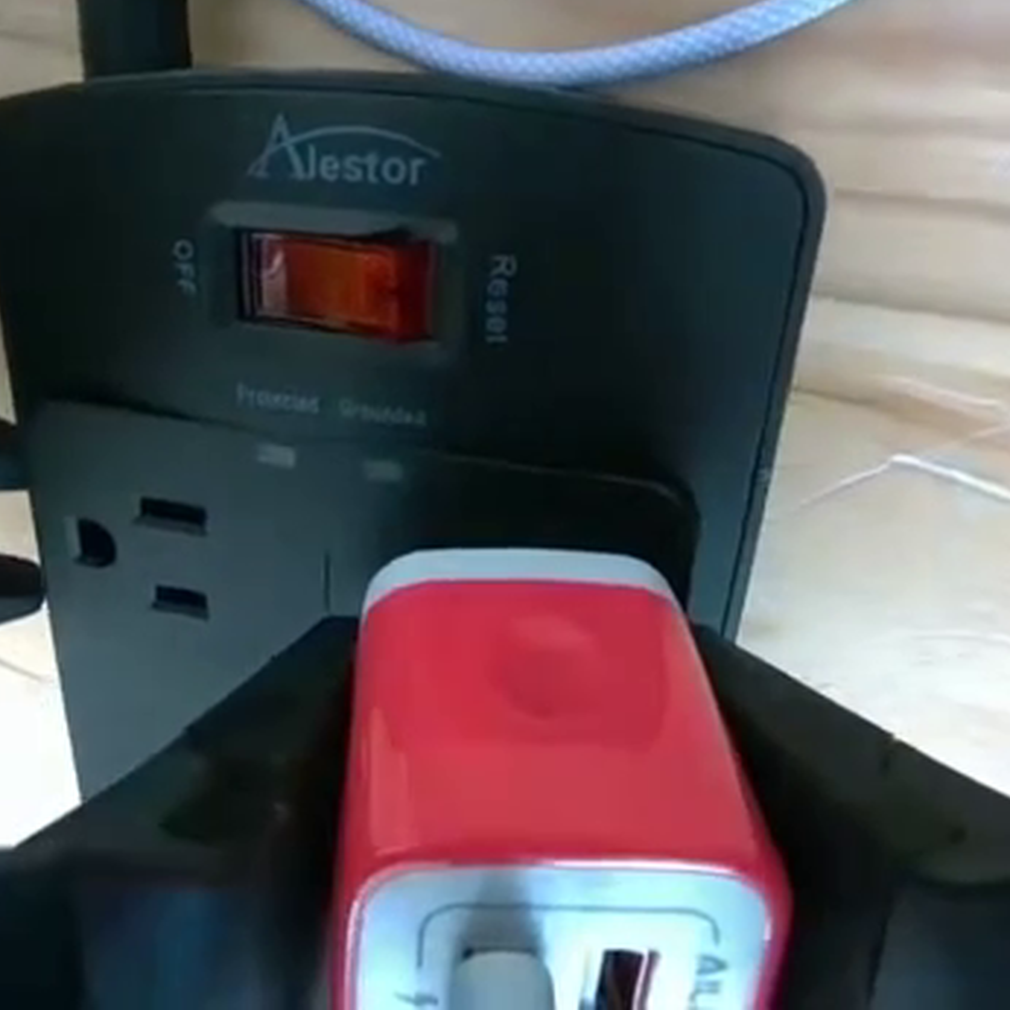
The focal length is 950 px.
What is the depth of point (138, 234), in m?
0.108
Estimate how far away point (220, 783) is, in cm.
6.7
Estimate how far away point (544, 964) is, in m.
0.068
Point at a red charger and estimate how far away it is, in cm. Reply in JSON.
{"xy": [561, 874], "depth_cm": 6.5}
